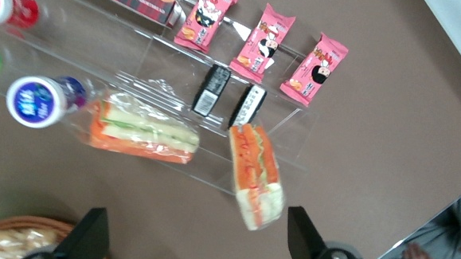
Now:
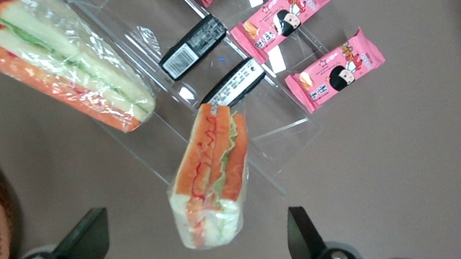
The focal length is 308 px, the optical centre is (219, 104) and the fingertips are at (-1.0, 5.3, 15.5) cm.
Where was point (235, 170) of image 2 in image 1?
[270, 164]
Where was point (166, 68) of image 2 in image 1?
[197, 110]
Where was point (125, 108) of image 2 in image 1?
[182, 148]
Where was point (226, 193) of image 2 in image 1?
[270, 180]
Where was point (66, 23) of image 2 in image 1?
[137, 107]
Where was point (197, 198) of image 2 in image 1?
[253, 188]
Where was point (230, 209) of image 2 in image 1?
[276, 189]
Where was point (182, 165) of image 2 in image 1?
[236, 171]
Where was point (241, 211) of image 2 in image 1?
[282, 189]
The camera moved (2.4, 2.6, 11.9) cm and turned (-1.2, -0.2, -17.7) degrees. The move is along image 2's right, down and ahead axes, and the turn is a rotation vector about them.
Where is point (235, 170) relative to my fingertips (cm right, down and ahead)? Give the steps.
In image 1: (270, 164)
Lens distortion: small
Without the rotation = (270, 164) rotated by (1.2, 0.2, 17.7) degrees = (251, 170)
Shift in x = 251 - 235 = 16 px
Pixels from centre = 251 - 219 = 32 px
Depth = (focal length · move right - pixels from centre · move ahead) / shift = (308 · 2.4 - 32 · 11.9) / 16 = (739.2 - 380.8) / 16 = 358.4 / 16 = 22.4 cm
Right of the camera = (x - centre x) · depth / focal length = (235 - 219) · 22.4 / 308 = 1.2 cm
Down from the camera = (y - centre y) · depth / focal length = (170 - 104) · 22.4 / 308 = 4.8 cm
From the fingertips = (right, down, depth) - fingertips = (1.2, 4.8, 22.4) - (-1.0, 5.3, 15.5) = (2.2, -0.5, 6.9) cm
Is that point where the fingertips would close? no
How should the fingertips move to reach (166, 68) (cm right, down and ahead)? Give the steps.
In image 1: (197, 110)
Lens distortion: small
Without the rotation = (197, 110) rotated by (1.2, 0.2, 17.7) degrees = (198, 97)
Shift in x = 198 - 166 = 32 px
Pixels from centre = 198 - 219 = -21 px
Depth = (focal length · move right - pixels from centre · move ahead) / shift = (308 · 2.4 - (-21) · 11.9) / 32 = (739.2 - (-249.9)) / 32 = 989.1 / 32 = 30.9 cm
Right of the camera = (x - centre x) · depth / focal length = (166 - 219) · 30.9 / 308 = -5.3 cm
Down from the camera = (y - centre y) · depth / focal length = (68 - 104) · 30.9 / 308 = -3.6 cm
From the fingertips = (right, down, depth) - fingertips = (-5.3, -3.6, 30.9) - (-1.0, 5.3, 15.5) = (-4.3, -8.9, 15.4) cm
Is that point where the fingertips would close? no
